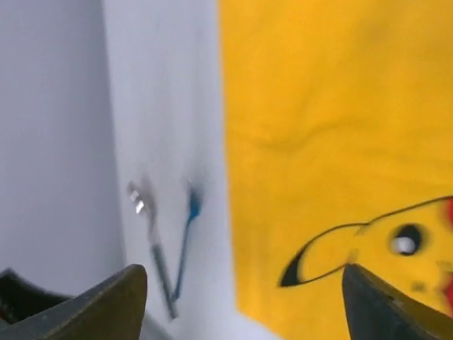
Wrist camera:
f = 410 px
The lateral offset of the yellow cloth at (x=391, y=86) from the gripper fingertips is 0.090 meters right.
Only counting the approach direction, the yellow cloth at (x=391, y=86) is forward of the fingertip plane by 0.146 meters.
